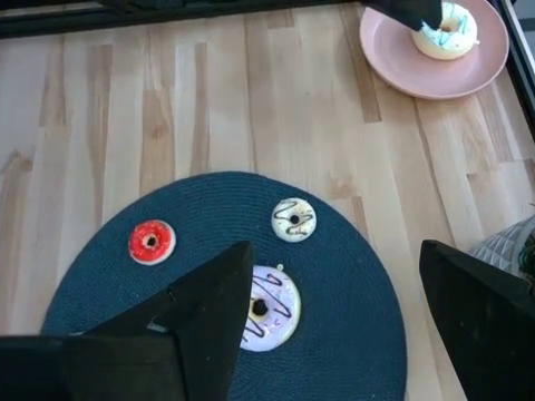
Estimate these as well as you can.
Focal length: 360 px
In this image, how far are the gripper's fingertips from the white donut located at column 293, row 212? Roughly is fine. 12 in.
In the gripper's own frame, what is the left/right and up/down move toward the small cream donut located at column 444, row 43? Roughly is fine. Right: 6 in / up: 3 in.
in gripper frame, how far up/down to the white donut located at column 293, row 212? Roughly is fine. Down: 4 in.
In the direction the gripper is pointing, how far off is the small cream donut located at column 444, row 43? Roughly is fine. 16 in.
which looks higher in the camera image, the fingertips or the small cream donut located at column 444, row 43 The small cream donut located at column 444, row 43.
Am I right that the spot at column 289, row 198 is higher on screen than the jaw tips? Yes.
